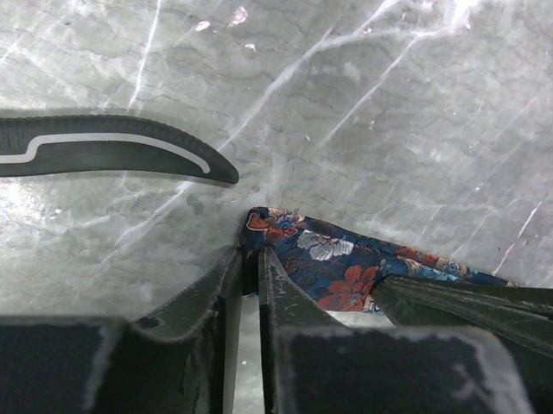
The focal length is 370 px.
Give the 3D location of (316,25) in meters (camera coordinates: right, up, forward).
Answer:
(0.014, 0.066, 0.135)

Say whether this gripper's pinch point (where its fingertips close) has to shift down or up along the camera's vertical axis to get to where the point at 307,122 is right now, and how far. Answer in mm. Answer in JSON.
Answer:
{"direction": "up", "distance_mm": 52}

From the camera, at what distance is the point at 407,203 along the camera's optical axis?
0.177 m

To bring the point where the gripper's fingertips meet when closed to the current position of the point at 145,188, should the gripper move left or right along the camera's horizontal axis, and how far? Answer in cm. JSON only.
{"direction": "left", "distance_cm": 3.7}

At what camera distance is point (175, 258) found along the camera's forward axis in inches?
5.73

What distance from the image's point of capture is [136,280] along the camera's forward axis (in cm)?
14.3

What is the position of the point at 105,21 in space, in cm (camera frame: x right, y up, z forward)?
(-5.2, 5.7, 11.2)

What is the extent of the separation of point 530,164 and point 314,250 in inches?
5.14

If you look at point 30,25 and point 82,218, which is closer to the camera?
point 30,25

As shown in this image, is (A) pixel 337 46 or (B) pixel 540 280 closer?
(A) pixel 337 46

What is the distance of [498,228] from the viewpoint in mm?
206

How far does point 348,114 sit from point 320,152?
0.062 ft

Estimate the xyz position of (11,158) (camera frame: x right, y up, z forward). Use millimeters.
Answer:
(-77, 14, 105)

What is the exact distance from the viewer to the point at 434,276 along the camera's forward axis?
0.189 m

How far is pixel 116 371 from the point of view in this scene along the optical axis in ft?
0.103

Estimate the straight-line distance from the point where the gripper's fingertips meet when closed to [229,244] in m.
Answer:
0.010

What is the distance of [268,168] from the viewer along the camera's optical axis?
0.147 meters

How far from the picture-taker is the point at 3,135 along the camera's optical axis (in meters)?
0.103

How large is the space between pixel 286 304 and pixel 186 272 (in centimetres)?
7.3

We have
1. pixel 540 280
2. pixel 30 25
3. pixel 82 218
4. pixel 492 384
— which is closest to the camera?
pixel 492 384

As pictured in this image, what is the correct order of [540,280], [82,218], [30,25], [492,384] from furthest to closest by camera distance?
[540,280]
[82,218]
[30,25]
[492,384]

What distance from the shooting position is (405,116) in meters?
0.161

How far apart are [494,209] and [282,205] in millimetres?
122

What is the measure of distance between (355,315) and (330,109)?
0.104m

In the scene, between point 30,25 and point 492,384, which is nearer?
point 492,384

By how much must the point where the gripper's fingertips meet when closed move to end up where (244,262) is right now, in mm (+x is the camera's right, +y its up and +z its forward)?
(0, -1, -22)

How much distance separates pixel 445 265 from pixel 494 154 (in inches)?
2.38
